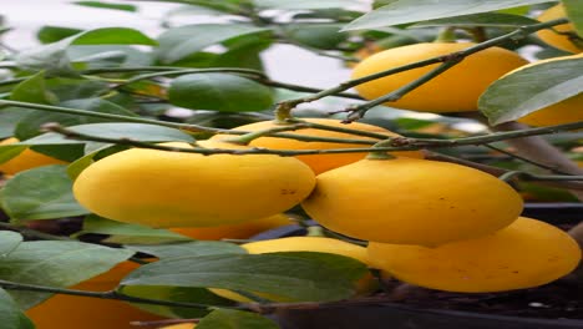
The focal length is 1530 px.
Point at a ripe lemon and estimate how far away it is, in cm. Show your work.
Location: (191, 187)
Edge pixels: (74, 190), (313, 185)
Apparent size = √((313 − 74)² + (190 − 185)²) = 239 px
Actual size ≈ 7.0 cm
Distance from the camera = focal length × actual size ÷ apparent size = 1530 × 7.0 ÷ 239 = 44.8 cm
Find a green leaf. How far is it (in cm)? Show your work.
Location: (257, 276)
Edge pixels: (125, 278), (361, 273)
Apparent size = √((361 − 125)² + (278 − 273)²) = 236 px
Actual size ≈ 7.7 cm
Distance from the camera = focal length × actual size ÷ apparent size = 1530 × 7.7 ÷ 236 = 49.9 cm
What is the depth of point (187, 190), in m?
0.447
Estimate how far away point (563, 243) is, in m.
0.501
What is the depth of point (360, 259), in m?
0.542
